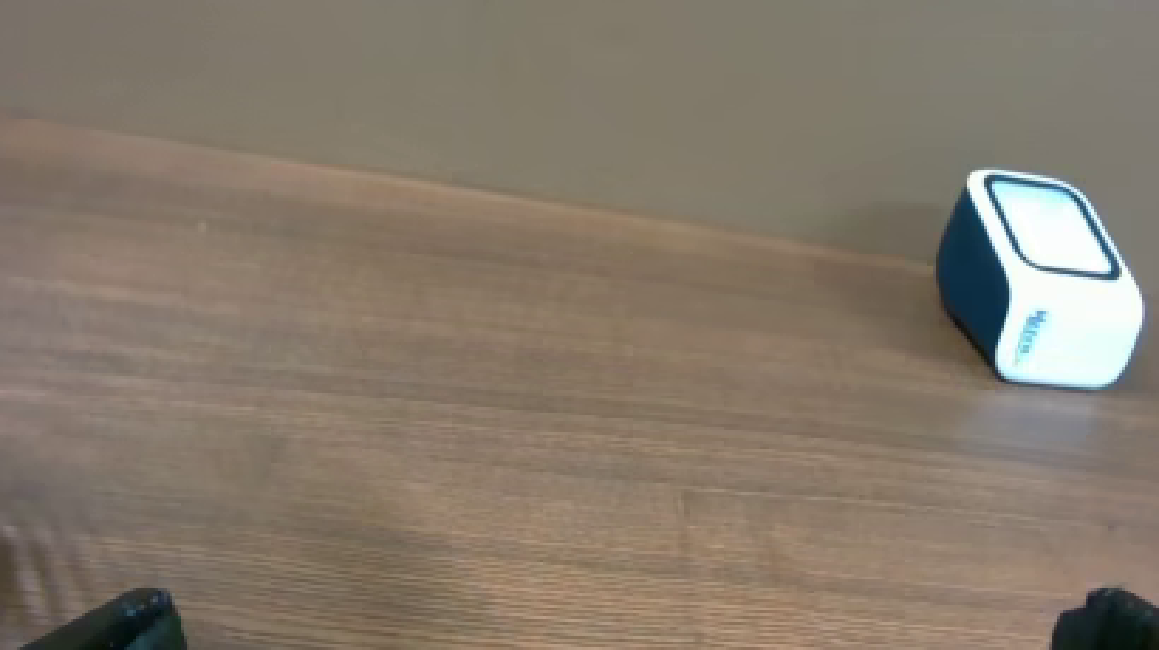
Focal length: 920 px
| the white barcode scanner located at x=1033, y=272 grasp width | 12 centimeters |
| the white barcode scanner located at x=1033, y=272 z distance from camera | 52 centimeters |
